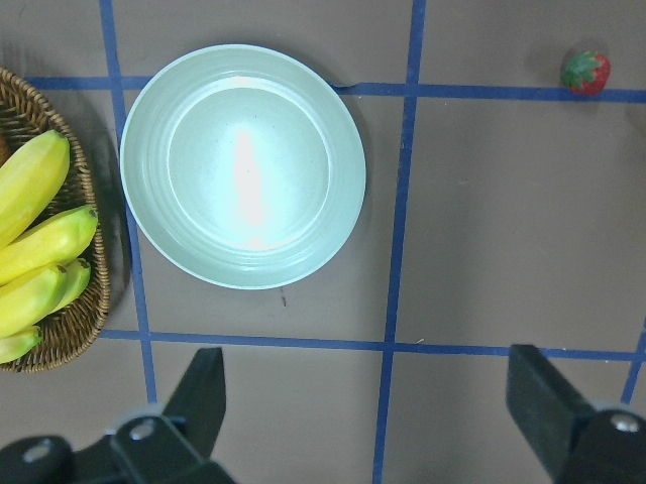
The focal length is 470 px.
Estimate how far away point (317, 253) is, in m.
0.402
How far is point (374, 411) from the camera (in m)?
0.483
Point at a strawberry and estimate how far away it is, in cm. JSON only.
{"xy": [586, 71], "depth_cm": 33.7}
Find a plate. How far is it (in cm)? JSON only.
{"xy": [243, 160], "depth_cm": 39.1}
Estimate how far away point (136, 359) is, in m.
0.471
